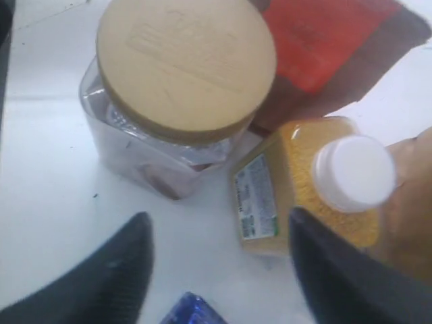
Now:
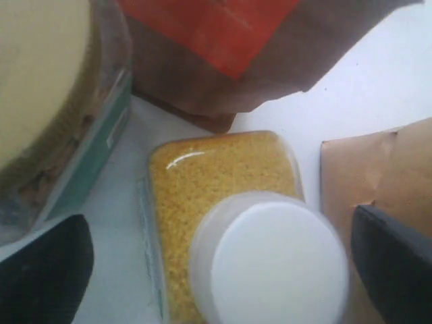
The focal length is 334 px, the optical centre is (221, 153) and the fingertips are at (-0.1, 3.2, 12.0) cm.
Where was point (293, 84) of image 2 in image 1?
[349, 96]
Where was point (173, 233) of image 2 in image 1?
[297, 165]
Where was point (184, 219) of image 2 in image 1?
[303, 158]
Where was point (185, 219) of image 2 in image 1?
[303, 158]
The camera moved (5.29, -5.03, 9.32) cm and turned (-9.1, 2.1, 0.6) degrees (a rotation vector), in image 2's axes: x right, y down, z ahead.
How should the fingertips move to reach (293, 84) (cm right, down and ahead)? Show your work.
Same point in image 1: (349, 96)
Lens distortion: small
Corrected for the turn = (349, 96) rotated by (9.1, -2.1, -0.6) degrees = (339, 39)
Disparity in x = 339 − 293 = 46 px
Pixels from centre = 339 − 221 = 118 px
Depth = (focal length × move right − pixels from centre × move ahead) ÷ disparity = (334 × 5.29 − 118 × 9.32) ÷ 46 = (1766.86 − 1099.76) ÷ 46 = 667.1 ÷ 46 = 14.5 cm
Right of the camera = (x − centre x) × depth ÷ focal length = (293 − 221) × 14.5 ÷ 334 = 3.1 cm
Down from the camera = (y − centre y) × depth ÷ focal length = (84 − 153) × 14.5 ÷ 334 = -3.0 cm
Offset = (right, down, depth) − fingertips = (3.1, -3.0, 14.5) − (-0.1, 3.2, 12.0) = (3.2, -6.2, 2.5) cm
Between the fingers? no
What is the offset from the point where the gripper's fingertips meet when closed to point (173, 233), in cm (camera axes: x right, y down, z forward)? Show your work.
Same point in image 1: (297, 165)
Lens distortion: small
Corrected for the turn = (297, 165) rotated by (9.1, -2.1, -0.6) degrees = (285, 111)
Disparity in y = 111 − 233 = -122 px
Pixels from centre = 111 − 153 = -42 px
Depth = (focal length × move down − pixels from centre × move ahead) ÷ disparity = (334 × (-5.03) − (-42) × 9.32) ÷ (-122) = (-1680.02 − (-391.44)) ÷ (-122) = -1288.58 ÷ (-122) = 10.6 cm
Right of the camera = (x − centre x) × depth ÷ focal length = (173 − 221) × 10.6 ÷ 334 = -1.5 cm
Down from the camera = (y − centre y) × depth ÷ focal length = (233 − 153) × 10.6 ÷ 334 = 2.5 cm
Offset = (right, down, depth) − fingertips = (-1.5, 2.5, 10.6) − (-0.1, 3.2, 12.0) = (-1.4, -0.7, -1.4) cm
Between the fingers? maybe
